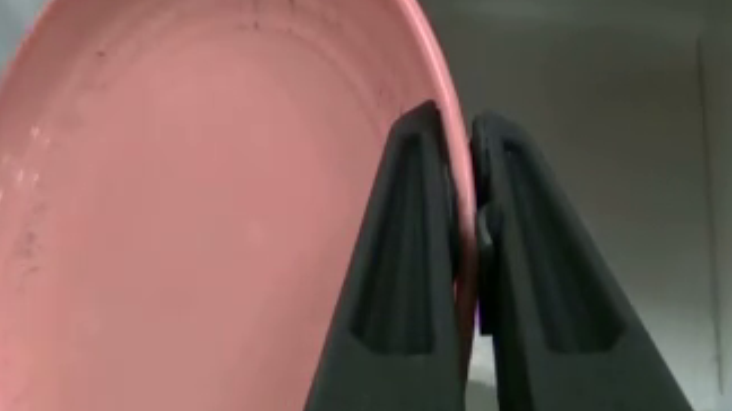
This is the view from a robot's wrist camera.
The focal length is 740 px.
Farther one, pixel [678, 184] or the pink plate at [177, 208]?
(a) the pink plate at [177, 208]
(b) pixel [678, 184]
(b) pixel [678, 184]
What's the camera's distance to pixel [127, 245]?
(a) 19 centimeters
(b) 38 centimeters
(a) 19 centimeters
Estimate depth: pixel [299, 312].
(a) 15 centimeters
(b) 10 centimeters
(c) 6 centimeters
(d) 25 centimeters
(a) 15 centimeters
Compute the depth of pixel [308, 46] in camera coordinates.
(a) 16 centimeters
(b) 24 centimeters
(a) 16 centimeters
Between pixel [574, 238] and pixel [161, 125], which is at greater depth?
(a) pixel [574, 238]
(b) pixel [161, 125]
(b) pixel [161, 125]
Pixel [362, 366] — depth?
(a) 17 centimeters
(b) 8 centimeters
(b) 8 centimeters
